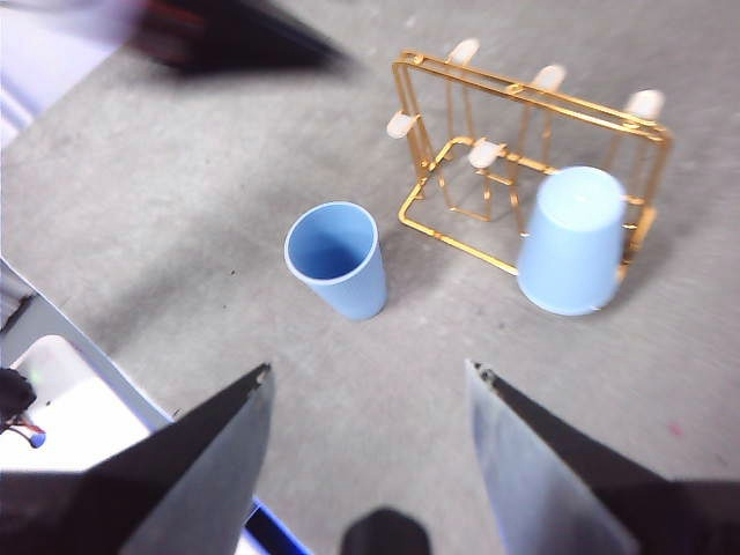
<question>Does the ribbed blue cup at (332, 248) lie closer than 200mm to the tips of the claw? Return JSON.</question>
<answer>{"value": false}</answer>
